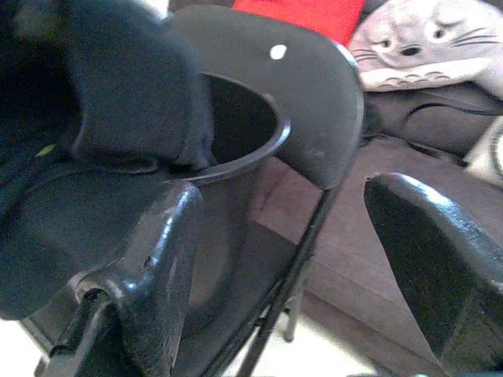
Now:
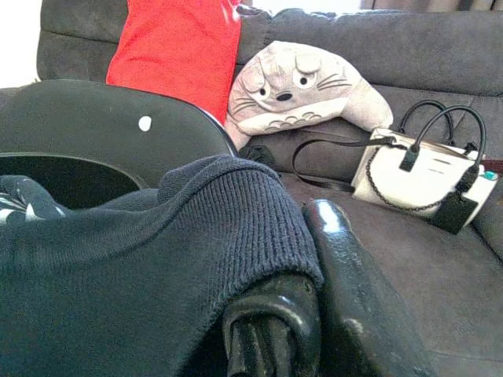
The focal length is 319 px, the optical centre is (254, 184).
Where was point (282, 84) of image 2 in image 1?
[413, 36]
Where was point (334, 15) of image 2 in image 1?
out of view
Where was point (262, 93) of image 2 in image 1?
[386, 45]
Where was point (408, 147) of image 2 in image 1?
out of view
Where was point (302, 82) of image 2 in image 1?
[437, 35]
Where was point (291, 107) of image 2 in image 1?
[415, 63]
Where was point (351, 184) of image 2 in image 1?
[464, 159]
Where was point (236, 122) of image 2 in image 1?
hidden
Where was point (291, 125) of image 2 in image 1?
[410, 84]
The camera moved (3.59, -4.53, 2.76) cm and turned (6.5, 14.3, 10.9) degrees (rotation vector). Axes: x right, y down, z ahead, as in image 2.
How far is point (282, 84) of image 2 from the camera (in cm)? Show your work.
In image 1: (413, 36)
Lens distortion: small
Corrected for the turn = (413, 36) rotated by (-6.5, -14.3, -10.9) degrees = (295, 70)
Disparity in y = 70 - 84 = -14 px
Pixels from centre = 70 - 184 = -114 px
Depth = (focal length * move down - pixels from centre * move ahead) / disparity = (319 * (-4.53) - (-114) * 2.76) / (-14) = (-1445.07 - (-314.64)) / (-14) = -1130.43 / (-14) = 80.7 cm
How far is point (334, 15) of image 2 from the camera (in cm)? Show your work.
In image 1: out of view, so can't triangulate
Estimated depth ≈ 96.6 cm
